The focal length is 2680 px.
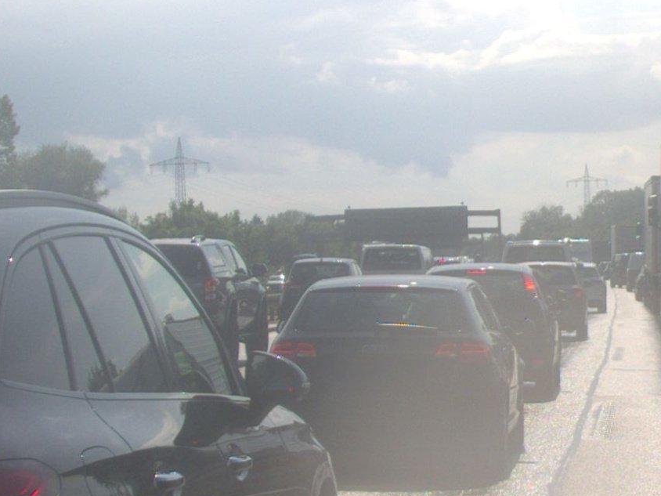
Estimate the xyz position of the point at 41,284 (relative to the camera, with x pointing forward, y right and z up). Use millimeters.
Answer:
(5711, -608, -76)

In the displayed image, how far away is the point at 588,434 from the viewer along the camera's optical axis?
2281cm

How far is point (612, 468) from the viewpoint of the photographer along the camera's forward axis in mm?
19345

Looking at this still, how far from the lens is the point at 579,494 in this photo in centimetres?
1771

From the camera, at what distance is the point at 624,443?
860 inches

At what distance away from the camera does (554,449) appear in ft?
68.5

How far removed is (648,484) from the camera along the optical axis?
58.5 ft

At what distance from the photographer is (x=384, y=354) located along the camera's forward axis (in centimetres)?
1835

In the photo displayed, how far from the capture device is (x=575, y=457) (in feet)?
65.7

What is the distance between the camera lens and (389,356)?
1821 centimetres
